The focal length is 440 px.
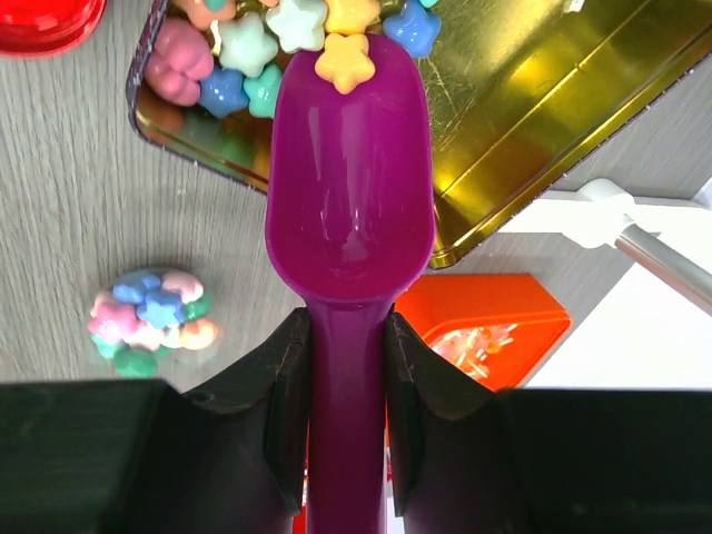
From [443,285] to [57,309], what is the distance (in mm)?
271

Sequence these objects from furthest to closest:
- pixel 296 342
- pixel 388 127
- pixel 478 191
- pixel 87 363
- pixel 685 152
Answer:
pixel 685 152, pixel 87 363, pixel 478 191, pixel 388 127, pixel 296 342

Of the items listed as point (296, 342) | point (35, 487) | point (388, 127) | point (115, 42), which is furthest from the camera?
point (115, 42)

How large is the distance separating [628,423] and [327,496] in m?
0.101

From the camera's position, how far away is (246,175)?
179mm

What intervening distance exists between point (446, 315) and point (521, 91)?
165 mm

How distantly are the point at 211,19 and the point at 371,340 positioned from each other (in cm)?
13.0

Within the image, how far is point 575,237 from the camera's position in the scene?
38.6 cm

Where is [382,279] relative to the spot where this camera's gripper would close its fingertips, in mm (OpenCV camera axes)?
(10, -14, -22)

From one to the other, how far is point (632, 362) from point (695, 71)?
34.9cm

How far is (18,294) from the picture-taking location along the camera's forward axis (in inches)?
8.99

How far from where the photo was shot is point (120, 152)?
202mm

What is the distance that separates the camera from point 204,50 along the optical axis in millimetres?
164

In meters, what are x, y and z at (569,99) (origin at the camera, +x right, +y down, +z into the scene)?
(0.111, -0.088, 0.226)

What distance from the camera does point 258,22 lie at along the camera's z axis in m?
0.170

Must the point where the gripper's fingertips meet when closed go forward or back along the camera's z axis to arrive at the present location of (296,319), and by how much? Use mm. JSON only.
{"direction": "back", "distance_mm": 20}

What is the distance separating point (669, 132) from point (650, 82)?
22.3 centimetres

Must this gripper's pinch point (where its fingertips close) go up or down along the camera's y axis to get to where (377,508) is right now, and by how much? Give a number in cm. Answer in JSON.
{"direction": "down", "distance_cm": 4.9}

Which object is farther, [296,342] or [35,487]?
[296,342]

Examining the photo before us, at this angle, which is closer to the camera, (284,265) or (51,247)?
(284,265)

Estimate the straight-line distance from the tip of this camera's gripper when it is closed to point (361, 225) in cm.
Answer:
3.3

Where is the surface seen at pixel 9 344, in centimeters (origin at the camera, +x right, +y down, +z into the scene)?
(-19.9, 4.4, 24.6)

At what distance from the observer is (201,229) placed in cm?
24.8

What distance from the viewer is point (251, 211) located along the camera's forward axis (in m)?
0.254

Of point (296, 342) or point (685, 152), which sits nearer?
point (296, 342)

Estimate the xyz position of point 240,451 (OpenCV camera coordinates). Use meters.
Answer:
(-0.014, 0.022, 0.051)

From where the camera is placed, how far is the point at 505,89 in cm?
25.0
